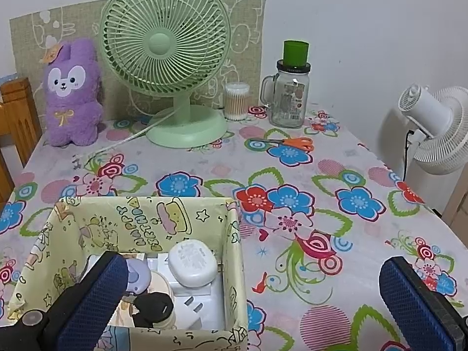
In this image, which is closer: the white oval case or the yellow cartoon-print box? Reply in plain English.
It looks like the yellow cartoon-print box is nearer.
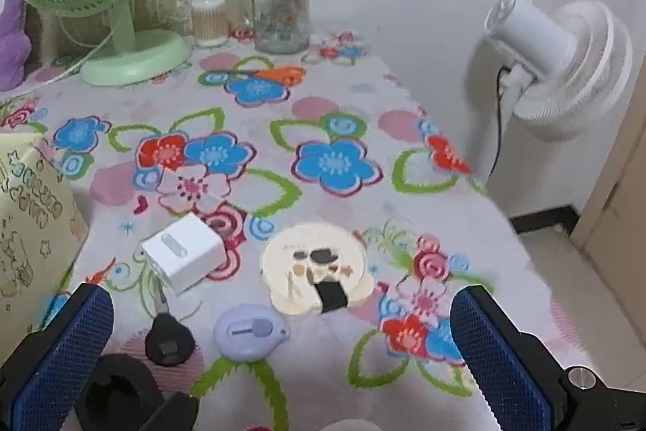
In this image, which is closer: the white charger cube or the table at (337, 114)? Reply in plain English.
It looks like the white charger cube is nearer.
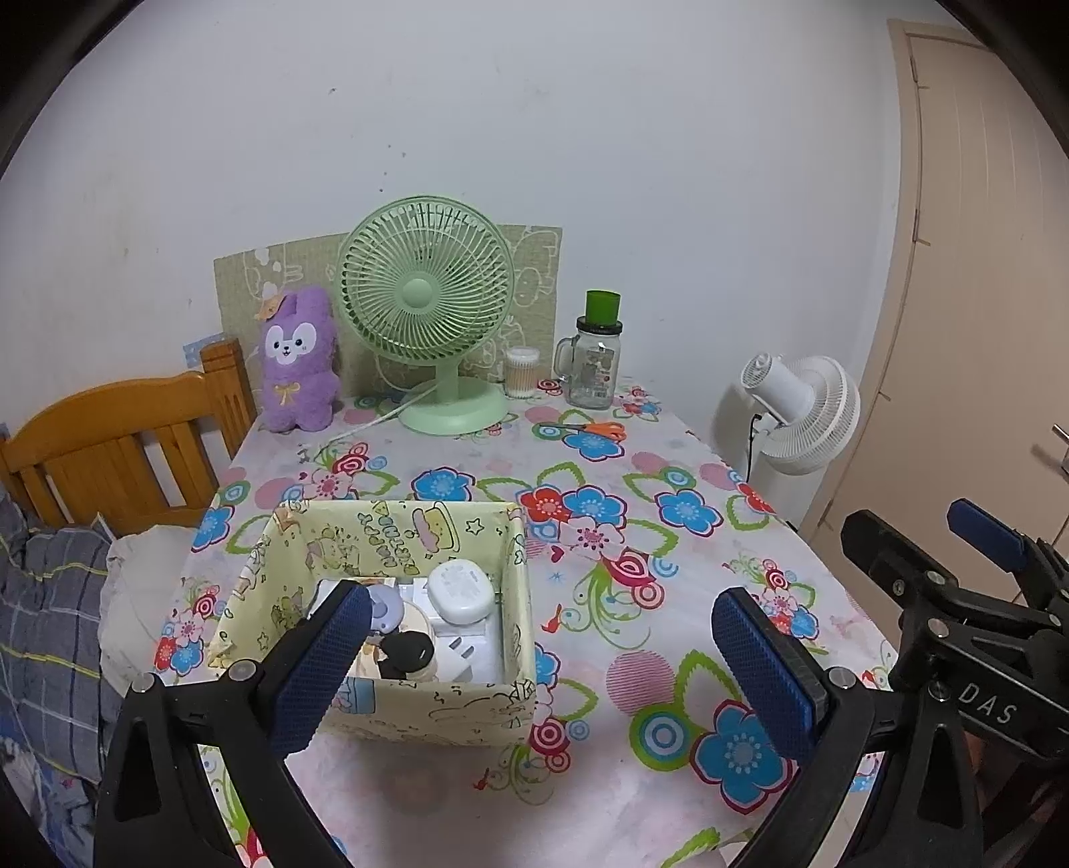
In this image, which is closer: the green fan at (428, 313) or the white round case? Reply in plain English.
It looks like the white round case is nearer.
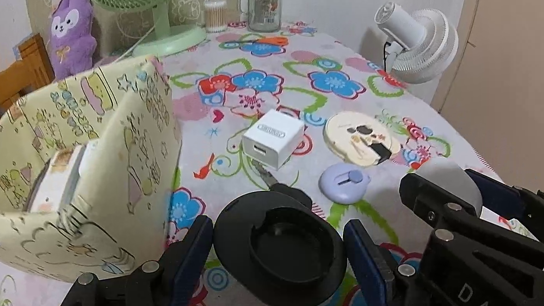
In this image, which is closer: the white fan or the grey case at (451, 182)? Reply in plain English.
It looks like the grey case is nearer.
